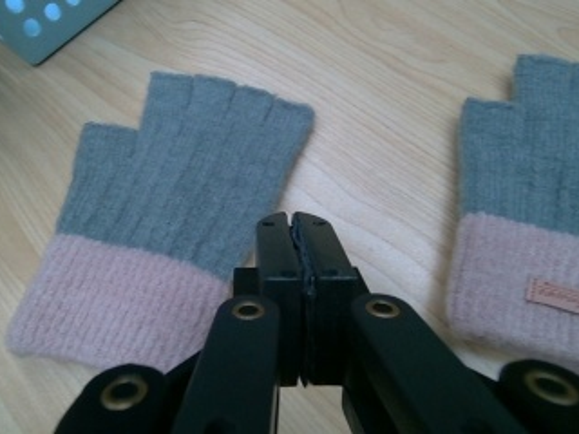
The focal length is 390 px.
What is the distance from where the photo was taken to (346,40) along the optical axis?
23.3cm

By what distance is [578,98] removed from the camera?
0.662 feet

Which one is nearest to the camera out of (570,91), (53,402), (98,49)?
(53,402)

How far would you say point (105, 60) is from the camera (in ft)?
0.746

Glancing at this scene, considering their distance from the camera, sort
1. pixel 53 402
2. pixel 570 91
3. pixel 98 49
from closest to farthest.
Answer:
pixel 53 402
pixel 570 91
pixel 98 49

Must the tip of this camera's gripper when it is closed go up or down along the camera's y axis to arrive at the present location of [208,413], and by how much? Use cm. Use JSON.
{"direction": "down", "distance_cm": 1.7}

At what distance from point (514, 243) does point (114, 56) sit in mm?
233

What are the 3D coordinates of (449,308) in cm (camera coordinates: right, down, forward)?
(6.4, 3.7, 16.3)

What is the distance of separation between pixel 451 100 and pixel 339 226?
9.6 cm

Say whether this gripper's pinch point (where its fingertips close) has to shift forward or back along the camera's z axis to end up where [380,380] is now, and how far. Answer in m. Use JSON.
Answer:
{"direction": "back", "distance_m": 0.053}

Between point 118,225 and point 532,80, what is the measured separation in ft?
0.703

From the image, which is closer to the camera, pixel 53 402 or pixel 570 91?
pixel 53 402

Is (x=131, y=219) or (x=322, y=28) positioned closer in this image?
(x=131, y=219)

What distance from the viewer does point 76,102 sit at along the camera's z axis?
0.215 m

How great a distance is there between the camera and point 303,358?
0.255 ft

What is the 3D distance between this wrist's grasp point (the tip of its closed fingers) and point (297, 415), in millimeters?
84

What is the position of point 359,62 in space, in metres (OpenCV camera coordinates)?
(0.039, -0.088, 0.226)

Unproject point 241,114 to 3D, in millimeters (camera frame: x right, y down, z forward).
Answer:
(-25, -53, 202)

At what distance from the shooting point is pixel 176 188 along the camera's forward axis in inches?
7.20

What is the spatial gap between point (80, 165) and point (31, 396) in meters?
0.106

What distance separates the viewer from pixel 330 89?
219 mm

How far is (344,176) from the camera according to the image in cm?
19.8

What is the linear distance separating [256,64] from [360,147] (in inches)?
3.14

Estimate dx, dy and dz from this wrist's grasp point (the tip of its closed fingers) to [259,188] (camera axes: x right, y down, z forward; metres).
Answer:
(-0.014, -0.020, 0.074)

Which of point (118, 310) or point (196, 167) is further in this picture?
point (196, 167)

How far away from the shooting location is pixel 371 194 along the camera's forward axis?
0.637 feet

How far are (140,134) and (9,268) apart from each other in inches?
3.56
